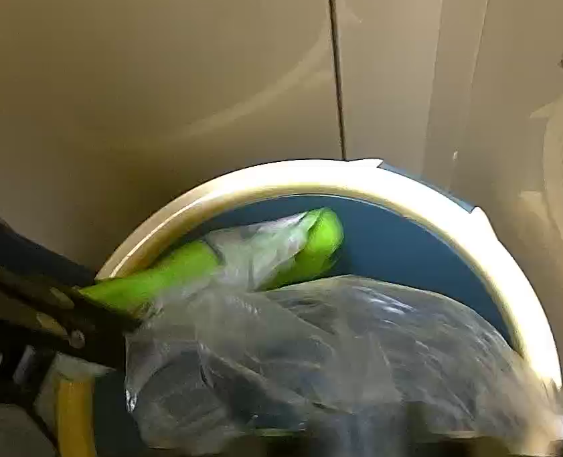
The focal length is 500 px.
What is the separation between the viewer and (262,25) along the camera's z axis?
0.876 ft

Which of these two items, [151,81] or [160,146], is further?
[160,146]

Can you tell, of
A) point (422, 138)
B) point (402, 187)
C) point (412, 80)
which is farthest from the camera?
point (422, 138)

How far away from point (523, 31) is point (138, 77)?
0.204 meters

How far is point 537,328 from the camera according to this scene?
24.6 centimetres

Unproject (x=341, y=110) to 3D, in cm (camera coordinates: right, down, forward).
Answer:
(4.0, -8.4, 34.7)

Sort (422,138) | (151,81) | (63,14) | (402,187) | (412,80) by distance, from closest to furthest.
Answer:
(63,14) < (151,81) < (402,187) < (412,80) < (422,138)

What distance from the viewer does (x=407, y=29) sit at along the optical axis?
0.298 m

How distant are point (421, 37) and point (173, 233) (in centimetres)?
20.4

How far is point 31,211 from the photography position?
320mm

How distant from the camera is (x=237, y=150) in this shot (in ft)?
1.139

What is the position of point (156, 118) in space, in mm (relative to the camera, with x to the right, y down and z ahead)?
(-78, -68, 299)

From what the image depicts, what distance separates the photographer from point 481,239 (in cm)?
28.0

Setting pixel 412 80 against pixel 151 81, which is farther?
pixel 412 80

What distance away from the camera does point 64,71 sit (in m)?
0.245

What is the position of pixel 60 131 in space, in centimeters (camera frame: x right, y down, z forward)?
(-13.4, -6.0, 27.8)

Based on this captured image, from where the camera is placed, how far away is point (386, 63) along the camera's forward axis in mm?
318

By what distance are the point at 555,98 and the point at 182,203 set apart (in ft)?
0.749

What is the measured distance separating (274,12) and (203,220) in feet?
0.456

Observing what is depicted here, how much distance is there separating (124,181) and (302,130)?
129 millimetres

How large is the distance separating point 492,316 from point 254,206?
166mm

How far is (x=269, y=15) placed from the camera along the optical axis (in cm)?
26.3
